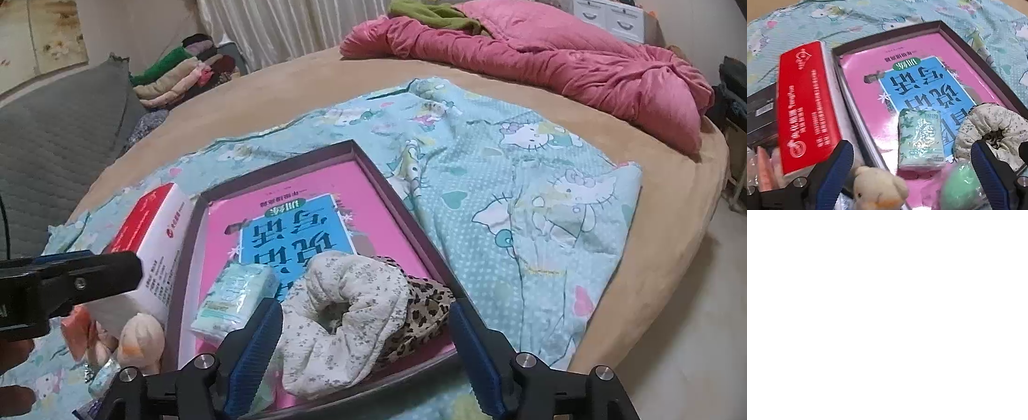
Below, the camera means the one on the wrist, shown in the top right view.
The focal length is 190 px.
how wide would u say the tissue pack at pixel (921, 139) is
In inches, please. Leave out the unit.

2.0

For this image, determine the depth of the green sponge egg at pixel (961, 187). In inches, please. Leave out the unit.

6.9

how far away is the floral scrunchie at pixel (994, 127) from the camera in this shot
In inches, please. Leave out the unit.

8.9

